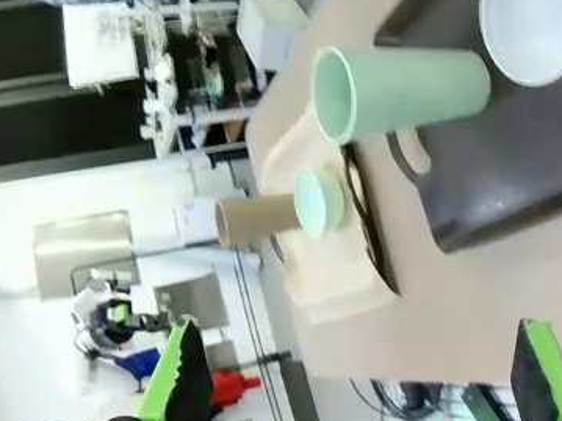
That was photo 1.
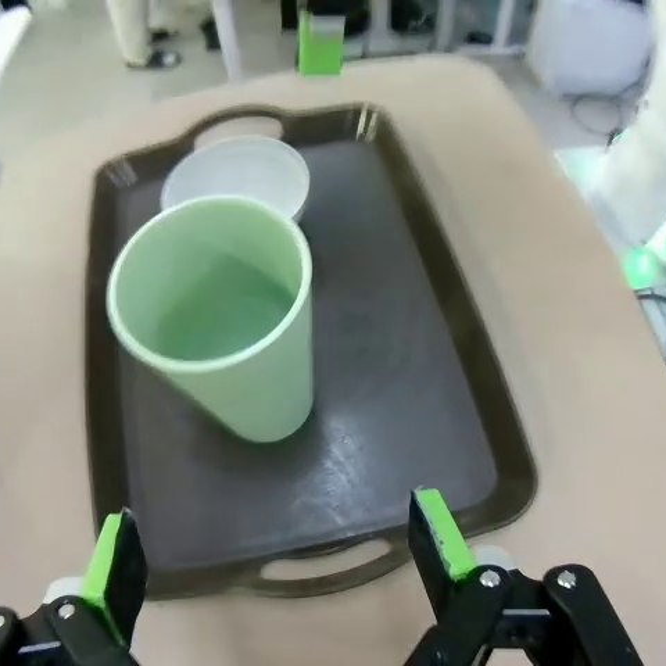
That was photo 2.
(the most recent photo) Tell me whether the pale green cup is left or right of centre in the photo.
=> left
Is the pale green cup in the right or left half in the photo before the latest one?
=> right
